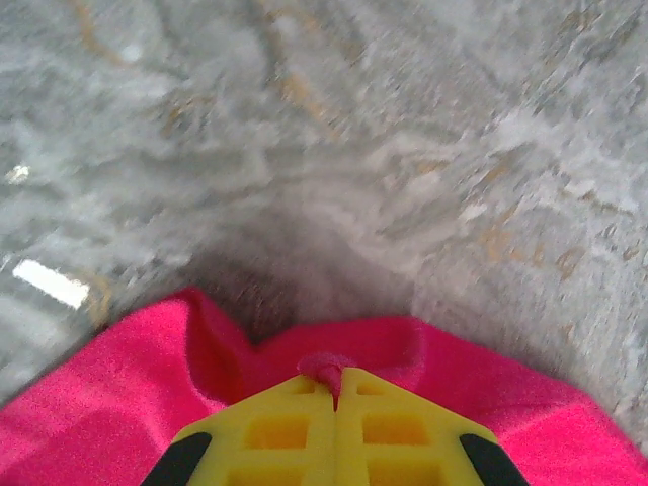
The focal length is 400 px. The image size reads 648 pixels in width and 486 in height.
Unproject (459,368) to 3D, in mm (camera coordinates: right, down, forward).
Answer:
(61, 58, 185)

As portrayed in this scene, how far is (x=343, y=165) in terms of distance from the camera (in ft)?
0.437

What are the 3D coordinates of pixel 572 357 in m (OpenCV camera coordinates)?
(0.128, 0.060, 0.207)

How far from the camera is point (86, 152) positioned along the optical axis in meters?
0.113

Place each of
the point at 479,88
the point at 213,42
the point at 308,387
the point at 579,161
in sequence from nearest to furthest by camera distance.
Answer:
the point at 308,387
the point at 213,42
the point at 479,88
the point at 579,161

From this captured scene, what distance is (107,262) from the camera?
12.8 centimetres

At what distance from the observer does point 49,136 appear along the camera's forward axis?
0.109 metres

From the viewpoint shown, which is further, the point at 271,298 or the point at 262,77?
the point at 271,298

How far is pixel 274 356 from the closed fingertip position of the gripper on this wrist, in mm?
62

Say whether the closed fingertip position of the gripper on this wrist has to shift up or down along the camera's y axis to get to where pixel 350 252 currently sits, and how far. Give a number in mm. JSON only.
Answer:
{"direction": "up", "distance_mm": 32}

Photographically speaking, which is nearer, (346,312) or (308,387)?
(308,387)

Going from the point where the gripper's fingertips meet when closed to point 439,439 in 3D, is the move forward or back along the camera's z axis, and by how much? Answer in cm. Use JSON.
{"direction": "back", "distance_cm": 3.1}

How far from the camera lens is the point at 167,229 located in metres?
0.128

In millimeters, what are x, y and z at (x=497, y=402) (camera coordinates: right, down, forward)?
(85, 80, 199)

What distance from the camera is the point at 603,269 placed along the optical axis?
0.605 ft

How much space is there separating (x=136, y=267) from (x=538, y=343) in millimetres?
184

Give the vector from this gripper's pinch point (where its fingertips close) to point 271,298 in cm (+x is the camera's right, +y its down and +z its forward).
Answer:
(-2.3, -1.5, 5.5)

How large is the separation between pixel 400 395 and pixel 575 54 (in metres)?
0.132

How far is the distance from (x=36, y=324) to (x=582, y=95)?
20.7cm

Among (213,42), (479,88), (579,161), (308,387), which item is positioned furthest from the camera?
(579,161)

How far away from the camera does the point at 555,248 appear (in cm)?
17.1

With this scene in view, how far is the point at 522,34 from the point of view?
0.421 feet

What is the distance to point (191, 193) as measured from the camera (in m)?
0.125

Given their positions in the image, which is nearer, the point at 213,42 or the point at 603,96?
the point at 213,42

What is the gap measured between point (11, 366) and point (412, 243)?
0.149 m

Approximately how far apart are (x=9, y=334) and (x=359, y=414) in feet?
0.417

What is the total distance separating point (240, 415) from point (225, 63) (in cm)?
9.3
